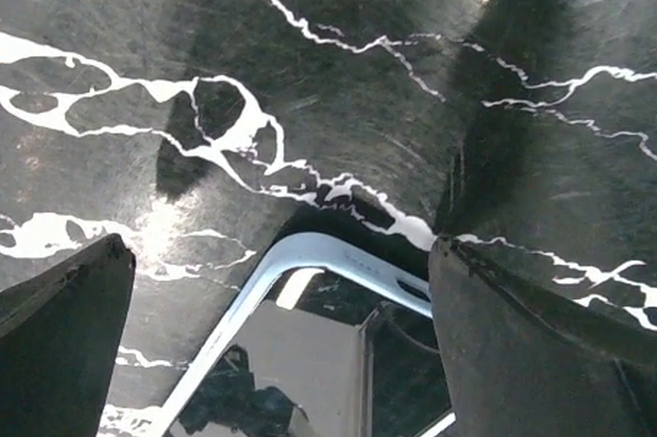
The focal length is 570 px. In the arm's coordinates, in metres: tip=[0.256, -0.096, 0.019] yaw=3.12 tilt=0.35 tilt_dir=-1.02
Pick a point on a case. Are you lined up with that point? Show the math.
Case: pixel (359, 253)
Going straight down, the gripper lands at: (278, 247)
Error right in the picture ~ 0.021 m
Error up in the picture ~ -0.001 m
Picture right, in the arm's axes = (cos(yaw), sin(yaw)) = (cos(3.12), sin(3.12)) = (-1.000, 0.022)
Picture up, in the arm's axes = (-sin(yaw), cos(yaw)) = (-0.022, -1.000)
Move = error right * picture right + error up * picture up = 0.021 * (-1.000, 0.022) + (-0.001) * (-0.022, -1.000) = (-0.021, 0.001) m
Goal = tip + move = (0.256, -0.096) + (-0.021, 0.001) = (0.235, -0.095) m
Length of the move = sqrt((-0.021)**2 + 0.001**2) = 0.021 m
Lined up (within 0.02 m)? 0.021 >= 0.02, so no
